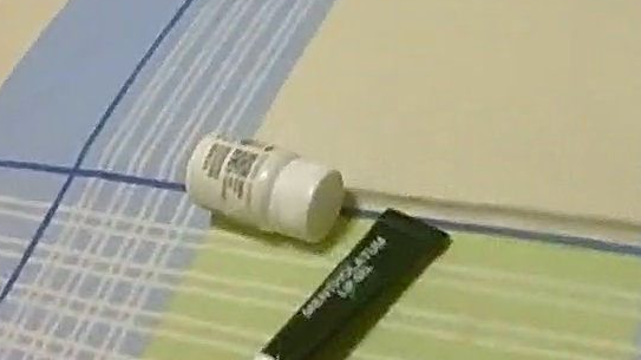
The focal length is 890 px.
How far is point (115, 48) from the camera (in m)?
0.358
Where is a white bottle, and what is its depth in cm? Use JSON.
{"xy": [280, 191], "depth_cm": 26.9}
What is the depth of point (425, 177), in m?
0.286
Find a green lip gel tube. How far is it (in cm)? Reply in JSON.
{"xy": [398, 244], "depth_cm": 27.0}
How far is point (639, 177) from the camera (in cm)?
27.2
